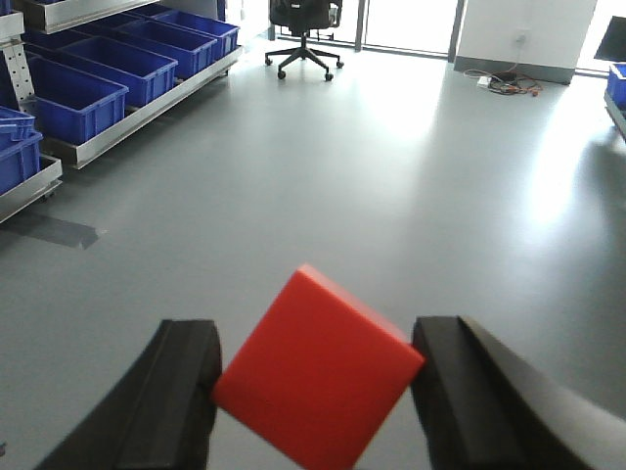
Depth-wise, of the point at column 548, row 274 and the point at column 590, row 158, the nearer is the point at column 548, row 274.
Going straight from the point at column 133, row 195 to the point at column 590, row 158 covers 2.37 meters.
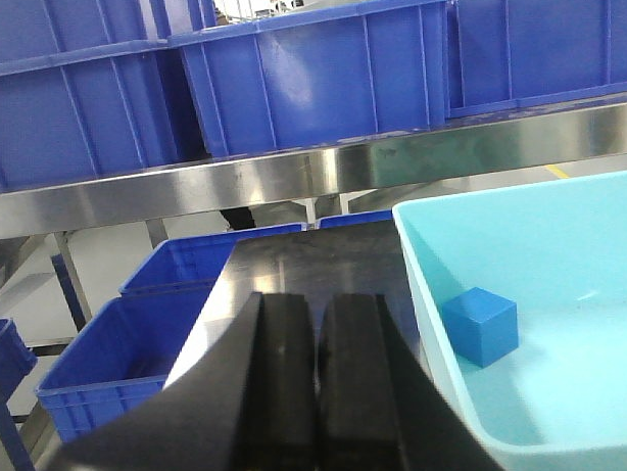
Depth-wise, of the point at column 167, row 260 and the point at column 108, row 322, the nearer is the point at column 108, row 322.
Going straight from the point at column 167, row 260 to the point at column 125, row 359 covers 0.37 meters.
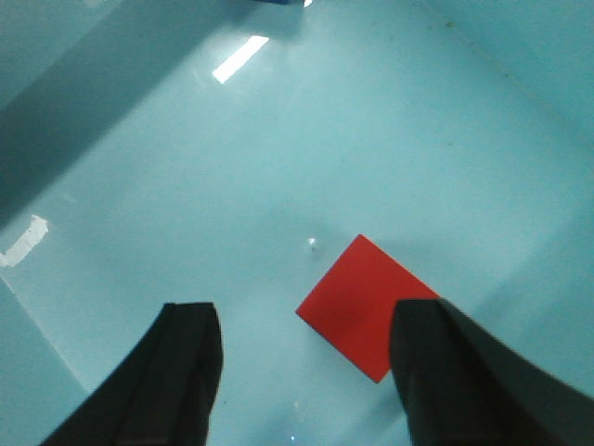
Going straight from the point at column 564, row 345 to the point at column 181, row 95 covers 0.19 meters.
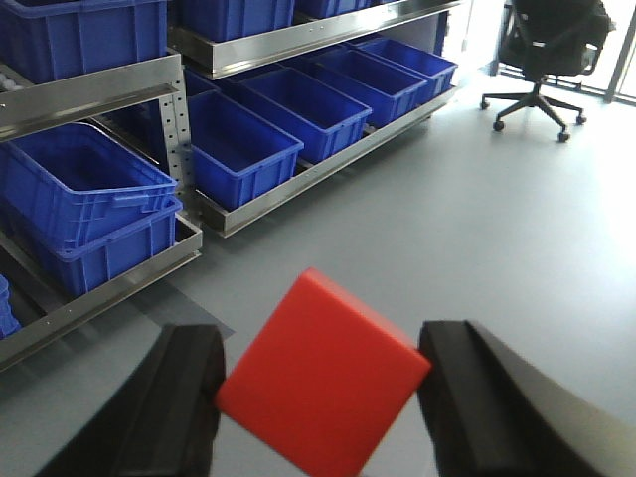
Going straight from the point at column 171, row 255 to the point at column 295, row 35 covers 0.81 meters.
